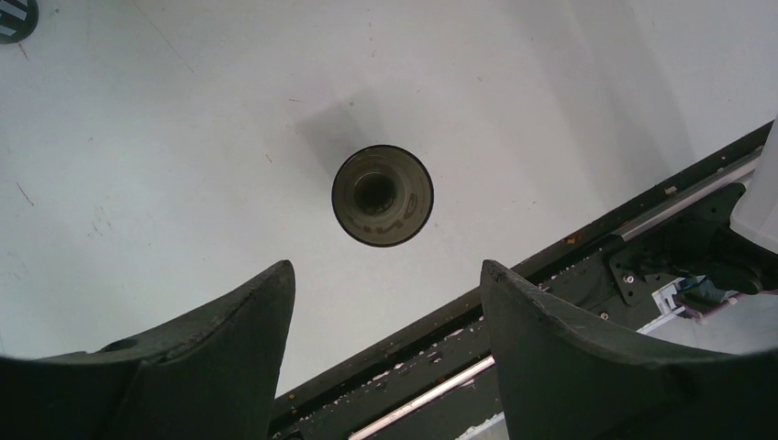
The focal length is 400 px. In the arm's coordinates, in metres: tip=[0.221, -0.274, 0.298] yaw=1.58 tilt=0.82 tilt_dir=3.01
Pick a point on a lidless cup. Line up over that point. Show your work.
Lidless cup: at (382, 195)
Spot straight below the gripper: (355, 223)
Gap right in the picture ≈ 0.031 m
Gap up in the picture ≈ 0.026 m
Picture right, in the arm's axes = (cos(yaw), sin(yaw)) = (cos(1.58), sin(1.58)) = (-0.009, 1.000)
Picture up, in the arm's axes = (-sin(yaw), cos(yaw)) = (-1.000, -0.009)
Move = gap right × picture right + gap up × picture up = 0.031 × (-0.009, 1.000) + 0.026 × (-1.000, -0.009) = (-0.026, 0.031) m
New position = tip + move = (0.221, -0.274) + (-0.026, 0.031) = (0.195, -0.243) m
Distance to move = √((-0.026)² + 0.031²) = 0.040 m
Lined up before moving (within 0.02 m)? 0.040 ≥ 0.02, so no
